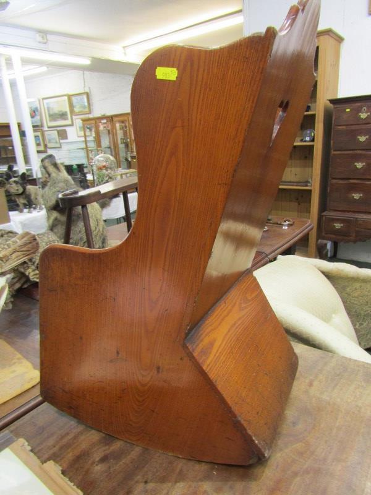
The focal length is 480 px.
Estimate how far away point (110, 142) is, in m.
5.879
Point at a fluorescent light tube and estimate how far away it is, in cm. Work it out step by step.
Location: (187, 33)
Edges: (125, 50), (242, 17)
Apparent span = sqrt((242 - 125)**2 + (50 - 17)**2) = 122 px
Real span ~ 121.7 cm
Depth = focal length * real span / apparent span = 480 * 121.7 / 122 = 478.8 cm
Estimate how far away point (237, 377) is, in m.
1.200
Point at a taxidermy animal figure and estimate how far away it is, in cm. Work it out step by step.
Location: (59, 214)
Edges: (41, 159), (97, 247)
Apparent span = sqrt((97 - 41)**2 + (247 - 159)**2) = 104 px
Real span ~ 42.0 cm
Depth = focal length * real span / apparent span = 480 * 42.0 / 104 = 193.8 cm
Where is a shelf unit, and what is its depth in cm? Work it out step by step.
Location: (317, 150)
Edges: (304, 252), (330, 29)
Apparent span = sqrt((330 - 304)**2 + (252 - 29)**2) = 225 px
Real span ~ 160.0 cm
Depth = focal length * real span / apparent span = 480 * 160.0 / 225 = 341.3 cm
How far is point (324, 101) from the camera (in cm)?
328.1
